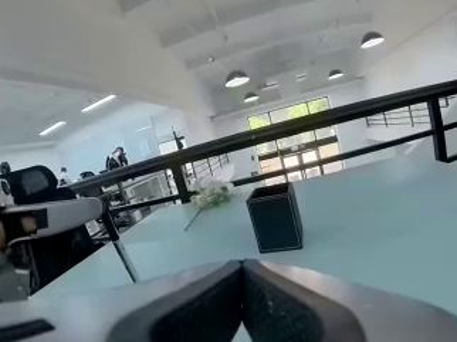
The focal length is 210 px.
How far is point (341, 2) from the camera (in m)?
4.336
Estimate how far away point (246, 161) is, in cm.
761.4
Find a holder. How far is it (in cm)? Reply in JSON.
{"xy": [276, 216], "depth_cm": 40.7}
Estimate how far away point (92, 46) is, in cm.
295.1
